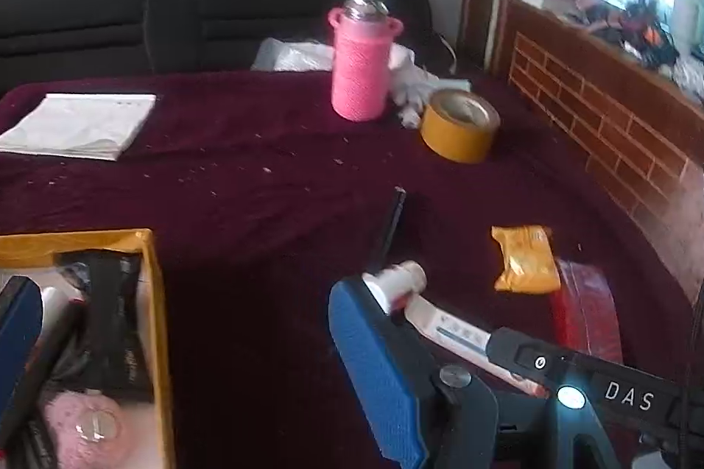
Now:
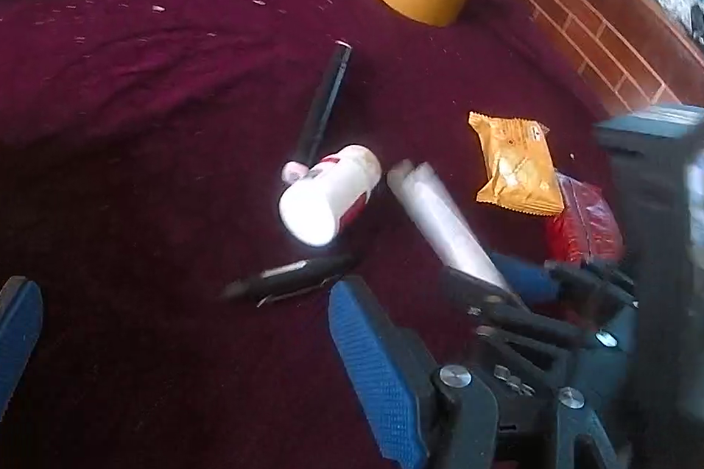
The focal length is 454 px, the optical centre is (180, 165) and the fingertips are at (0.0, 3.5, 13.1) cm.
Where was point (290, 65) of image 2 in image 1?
[363, 210]
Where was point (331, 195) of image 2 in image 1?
[386, 287]
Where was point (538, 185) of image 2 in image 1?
[539, 270]
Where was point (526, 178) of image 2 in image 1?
[529, 267]
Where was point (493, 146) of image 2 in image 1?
[506, 249]
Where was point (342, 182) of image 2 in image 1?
[395, 280]
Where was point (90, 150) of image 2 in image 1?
[233, 273]
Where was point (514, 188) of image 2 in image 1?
[521, 276]
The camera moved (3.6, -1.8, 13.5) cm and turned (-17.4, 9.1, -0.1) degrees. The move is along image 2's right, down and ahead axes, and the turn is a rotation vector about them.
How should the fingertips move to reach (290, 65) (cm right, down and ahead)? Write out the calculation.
In image 1: (363, 210)
Lens distortion: small
With the camera's turn undone = (363, 210) rotated by (17.4, -9.1, 0.1) degrees = (285, 72)
Disparity in y = 72 - 65 = 7 px, too small to triangulate
Estimated depth ≈ 32.0 cm
Right of the camera ≈ 8.1 cm
Down from the camera ≈ -7.4 cm
Offset = (right, down, depth) - fingertips = (8.1, -7.4, 32.0) - (0.0, 3.5, 13.1) = (8.1, -10.9, 18.9) cm
Between the fingers? no
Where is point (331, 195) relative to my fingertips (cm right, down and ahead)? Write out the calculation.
In image 1: (386, 287)
Lens distortion: too large to triangulate
Estimated depth ≈ 21.1 cm
Right of the camera ≈ 7.3 cm
Down from the camera ≈ 1.4 cm
Offset = (right, down, depth) - fingertips = (7.3, 1.4, 21.1) - (0.0, 3.5, 13.1) = (7.3, -2.1, 8.0) cm
Between the fingers? no
